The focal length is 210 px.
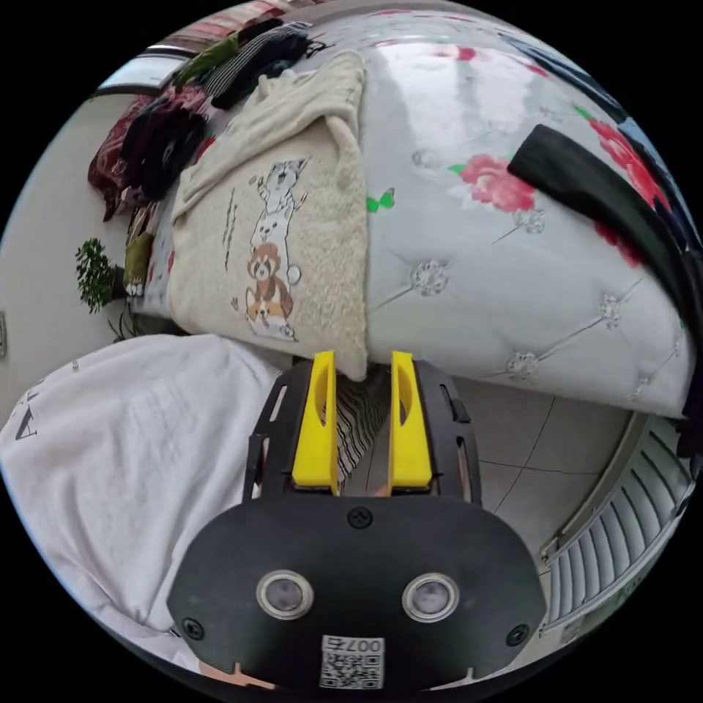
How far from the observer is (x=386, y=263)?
224 millimetres

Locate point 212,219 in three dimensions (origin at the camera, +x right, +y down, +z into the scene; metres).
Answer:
(-0.310, -0.317, 0.341)

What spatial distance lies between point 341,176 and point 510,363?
312mm

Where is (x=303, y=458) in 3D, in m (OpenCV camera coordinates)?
(-0.016, 0.035, 0.066)

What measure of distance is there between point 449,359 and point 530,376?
10.4 centimetres

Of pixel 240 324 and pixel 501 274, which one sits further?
pixel 240 324

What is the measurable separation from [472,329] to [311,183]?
0.29m

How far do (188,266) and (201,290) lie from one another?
120 mm

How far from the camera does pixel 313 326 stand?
258mm

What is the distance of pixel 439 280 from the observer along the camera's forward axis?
0.20 m

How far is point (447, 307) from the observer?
20.3cm

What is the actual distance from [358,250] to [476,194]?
160 mm

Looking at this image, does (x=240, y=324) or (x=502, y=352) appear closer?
(x=502, y=352)

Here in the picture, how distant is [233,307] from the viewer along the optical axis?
321 millimetres

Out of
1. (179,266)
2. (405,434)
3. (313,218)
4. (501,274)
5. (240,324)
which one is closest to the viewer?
(405,434)

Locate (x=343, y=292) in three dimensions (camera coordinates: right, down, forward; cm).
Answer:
(-0.7, -7.7, 23.3)

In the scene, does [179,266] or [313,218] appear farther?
[179,266]

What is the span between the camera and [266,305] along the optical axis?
284mm

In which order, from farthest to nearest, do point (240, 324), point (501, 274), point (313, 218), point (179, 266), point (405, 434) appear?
1. point (179, 266)
2. point (240, 324)
3. point (313, 218)
4. point (501, 274)
5. point (405, 434)

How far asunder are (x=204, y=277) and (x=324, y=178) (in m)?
0.32

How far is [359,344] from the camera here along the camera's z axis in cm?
24.5

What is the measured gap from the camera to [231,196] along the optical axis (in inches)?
12.06

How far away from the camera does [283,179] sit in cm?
24.7
